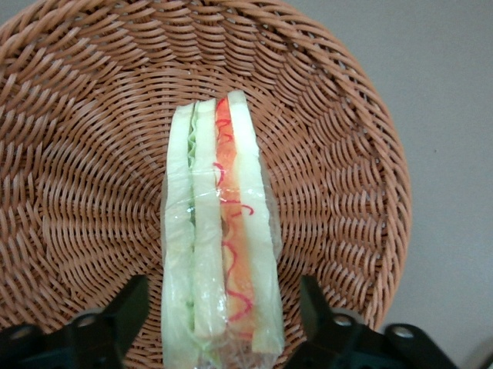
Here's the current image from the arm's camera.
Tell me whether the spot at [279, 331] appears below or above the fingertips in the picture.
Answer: below
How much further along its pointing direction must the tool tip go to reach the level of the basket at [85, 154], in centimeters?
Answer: 6.3 centimeters
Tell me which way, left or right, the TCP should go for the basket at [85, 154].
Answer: left
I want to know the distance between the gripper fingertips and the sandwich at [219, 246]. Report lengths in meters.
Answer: 0.047 meters
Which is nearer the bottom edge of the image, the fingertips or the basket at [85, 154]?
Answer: the fingertips
